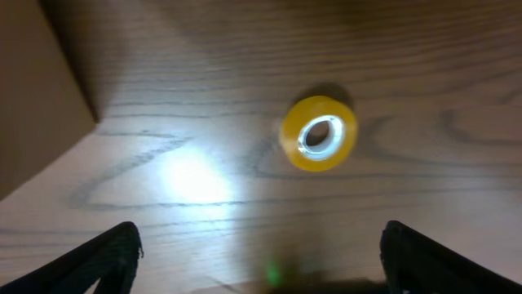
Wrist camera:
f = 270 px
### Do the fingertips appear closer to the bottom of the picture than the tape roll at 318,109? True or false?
True.

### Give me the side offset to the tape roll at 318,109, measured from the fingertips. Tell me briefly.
4.3 centimetres right.

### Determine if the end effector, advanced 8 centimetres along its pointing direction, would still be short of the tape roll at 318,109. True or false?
true

